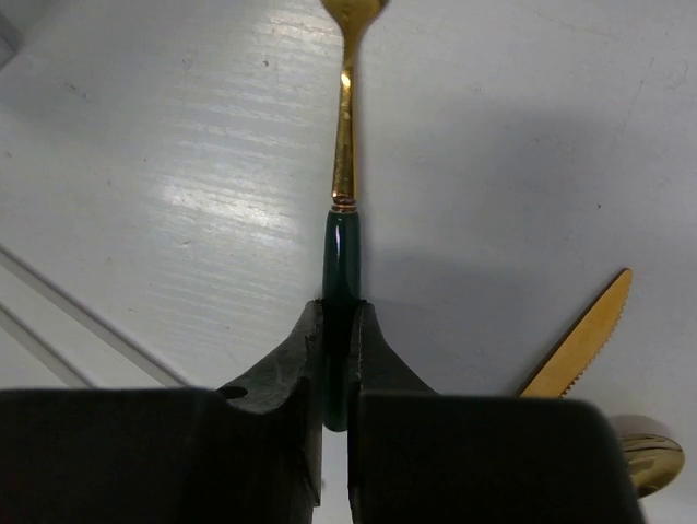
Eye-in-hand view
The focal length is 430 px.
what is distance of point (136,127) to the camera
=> approximately 13.6 cm
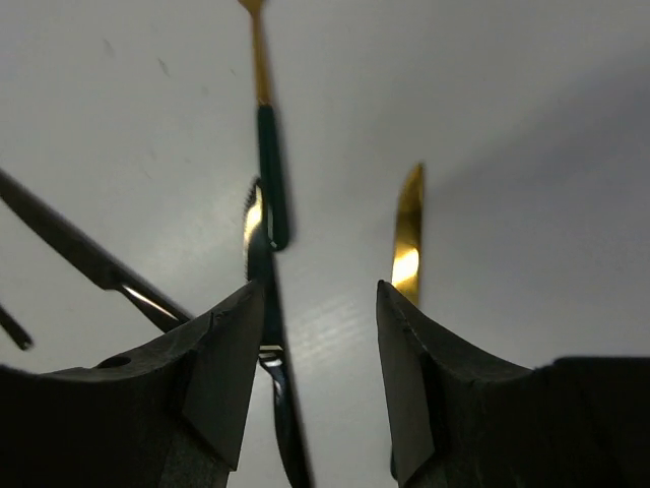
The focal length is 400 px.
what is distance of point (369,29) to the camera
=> approximately 21.3 cm
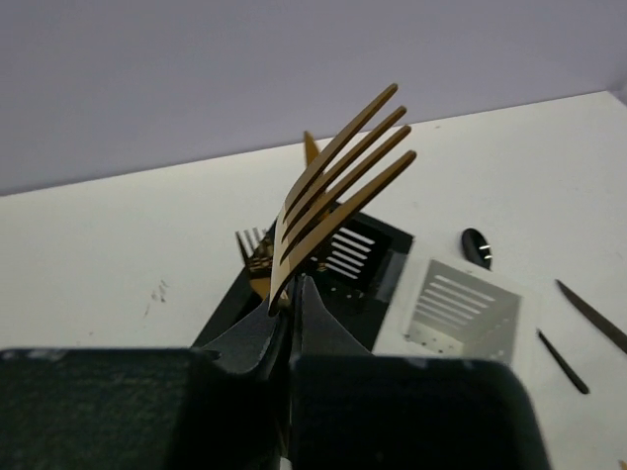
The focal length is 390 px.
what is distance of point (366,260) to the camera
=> approximately 35.0 cm
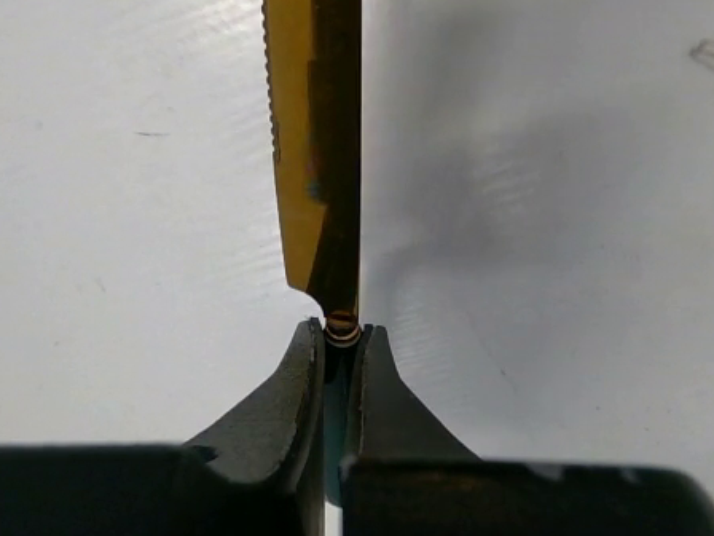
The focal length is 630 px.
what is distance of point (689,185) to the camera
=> approximately 17.7 cm
